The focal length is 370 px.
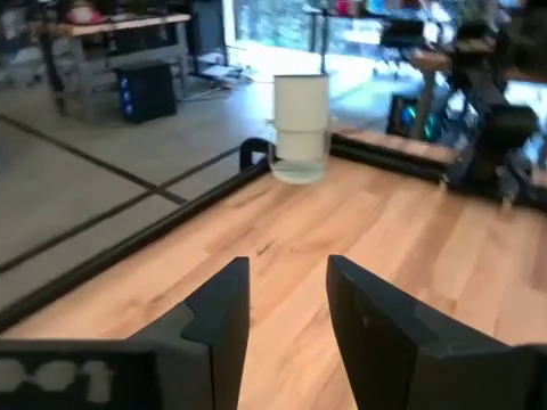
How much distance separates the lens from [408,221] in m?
0.617

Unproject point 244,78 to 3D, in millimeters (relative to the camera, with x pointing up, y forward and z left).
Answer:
(1500, 4364, 347)

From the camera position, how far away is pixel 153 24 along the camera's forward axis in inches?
131.95

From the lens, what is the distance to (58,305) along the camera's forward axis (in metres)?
0.448

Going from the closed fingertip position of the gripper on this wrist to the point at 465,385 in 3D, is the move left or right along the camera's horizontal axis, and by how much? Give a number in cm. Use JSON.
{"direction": "right", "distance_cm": 2.0}

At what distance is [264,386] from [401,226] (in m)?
0.356

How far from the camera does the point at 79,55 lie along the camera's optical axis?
3017 mm

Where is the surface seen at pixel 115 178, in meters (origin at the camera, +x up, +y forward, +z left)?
(0.181, 2.459, 1.071)

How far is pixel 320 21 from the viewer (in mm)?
4413

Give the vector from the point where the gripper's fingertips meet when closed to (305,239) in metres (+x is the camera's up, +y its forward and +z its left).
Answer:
(-0.033, 0.461, -0.044)

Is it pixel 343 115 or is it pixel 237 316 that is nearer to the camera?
pixel 237 316

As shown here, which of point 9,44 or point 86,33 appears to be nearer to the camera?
point 86,33

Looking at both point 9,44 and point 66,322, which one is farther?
point 9,44

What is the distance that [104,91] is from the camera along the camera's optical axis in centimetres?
333.0

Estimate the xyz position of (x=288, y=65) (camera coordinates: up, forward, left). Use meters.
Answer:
(1.711, 4.553, -0.184)

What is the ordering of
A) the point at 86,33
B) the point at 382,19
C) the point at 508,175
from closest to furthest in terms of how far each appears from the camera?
the point at 508,175 < the point at 86,33 < the point at 382,19

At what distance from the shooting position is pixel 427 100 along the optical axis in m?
2.088

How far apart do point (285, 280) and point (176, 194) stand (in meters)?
1.908

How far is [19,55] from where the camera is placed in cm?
419.5

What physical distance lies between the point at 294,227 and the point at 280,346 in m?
0.230

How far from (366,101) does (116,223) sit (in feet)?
8.785

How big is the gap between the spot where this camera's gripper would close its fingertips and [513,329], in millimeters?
437

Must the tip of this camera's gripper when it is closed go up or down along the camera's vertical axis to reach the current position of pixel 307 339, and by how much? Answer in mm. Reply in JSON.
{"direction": "down", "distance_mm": 131}

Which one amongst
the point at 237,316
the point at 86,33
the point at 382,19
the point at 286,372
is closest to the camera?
the point at 237,316

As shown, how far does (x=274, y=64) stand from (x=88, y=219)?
10.837 feet

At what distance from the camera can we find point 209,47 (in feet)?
14.592

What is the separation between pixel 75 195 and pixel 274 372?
2.271 metres
